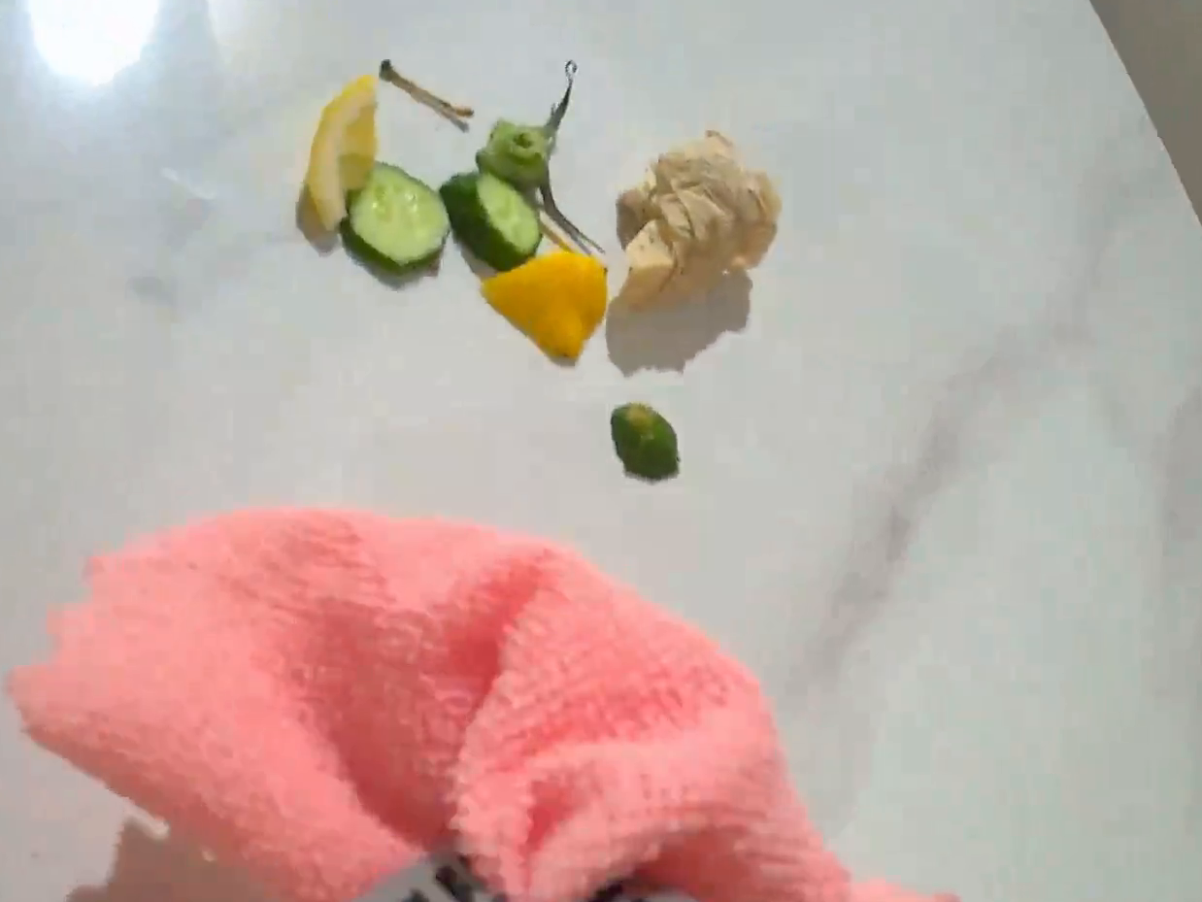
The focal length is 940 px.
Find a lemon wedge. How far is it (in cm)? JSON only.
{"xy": [348, 124], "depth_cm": 21.1}
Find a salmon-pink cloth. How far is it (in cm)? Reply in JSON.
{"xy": [339, 693], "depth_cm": 11.8}
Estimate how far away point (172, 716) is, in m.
0.11
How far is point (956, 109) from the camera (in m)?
0.45
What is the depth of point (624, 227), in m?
0.28
